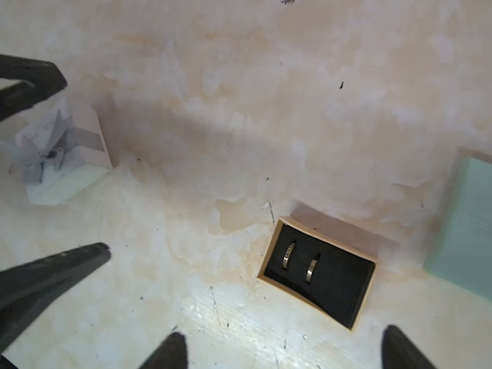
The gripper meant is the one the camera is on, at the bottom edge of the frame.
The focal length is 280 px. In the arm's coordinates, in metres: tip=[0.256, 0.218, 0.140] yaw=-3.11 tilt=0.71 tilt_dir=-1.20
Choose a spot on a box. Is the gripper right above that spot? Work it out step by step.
Box: at (334, 292)
Where the gripper would land: (328, 295)
Gap right in the image ≈ 0.005 m
Gap up in the image ≈ 0.003 m
Image right, in the arm's axes = (cos(yaw), sin(yaw)) = (cos(-3.11), sin(-3.11)) = (-1.000, -0.032)
Image up, in the arm's axes = (-sin(yaw), cos(yaw)) = (0.032, -1.000)
Move = gap right × image right + gap up × image up = 0.005 × (-1.000, -0.032) + 0.003 × (0.032, -1.000) = (-0.005, -0.003) m
Goal = tip + move = (0.256, 0.218) + (-0.005, -0.003) = (0.251, 0.215) m
Length of the move = √((-0.005)² + (-0.003)²) = 0.006 m
Lined up (within 0.02 m)? 0.006 < 0.02, so yes
